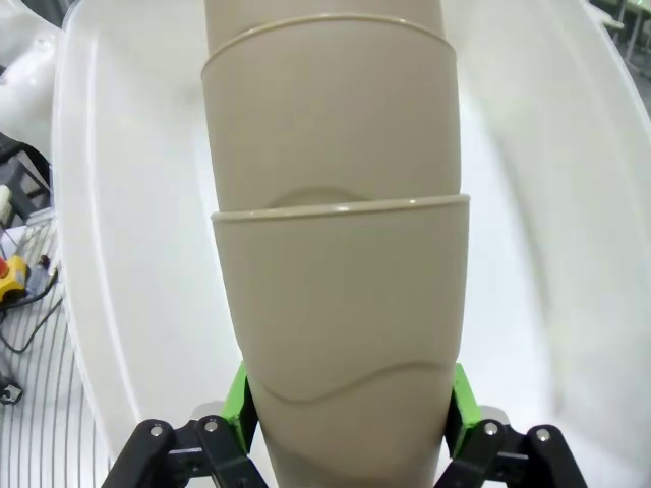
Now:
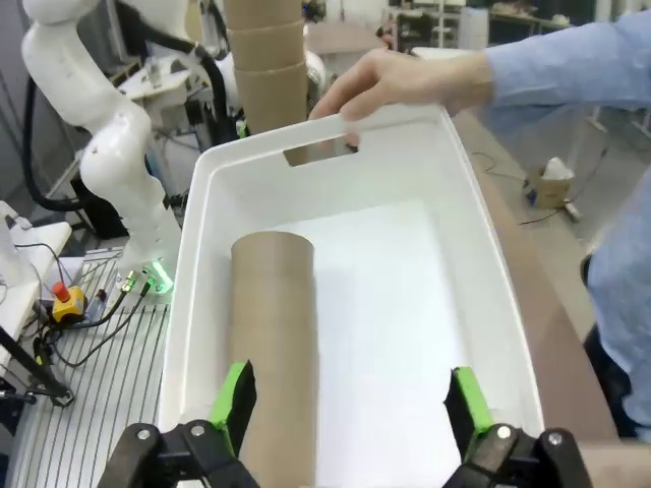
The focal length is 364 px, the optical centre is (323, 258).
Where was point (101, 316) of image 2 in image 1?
[44, 287]
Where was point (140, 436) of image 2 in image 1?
on the gripper
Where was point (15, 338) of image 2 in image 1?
out of view
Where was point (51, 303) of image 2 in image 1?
out of view
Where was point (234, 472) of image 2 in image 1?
on the gripper
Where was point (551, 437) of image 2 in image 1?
on the gripper
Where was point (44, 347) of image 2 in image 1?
out of view
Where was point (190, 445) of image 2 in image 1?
on the gripper
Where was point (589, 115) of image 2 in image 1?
hidden
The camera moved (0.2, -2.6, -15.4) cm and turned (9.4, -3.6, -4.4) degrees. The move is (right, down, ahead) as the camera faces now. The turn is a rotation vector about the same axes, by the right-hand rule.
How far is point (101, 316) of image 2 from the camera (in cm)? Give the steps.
In image 1: (44, 287)
Lens distortion: too large to triangulate
Depth ~ 74.5 cm
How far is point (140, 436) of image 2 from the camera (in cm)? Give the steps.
In image 1: it moves with the camera, so can't triangulate
Depth ~ 9.1 cm
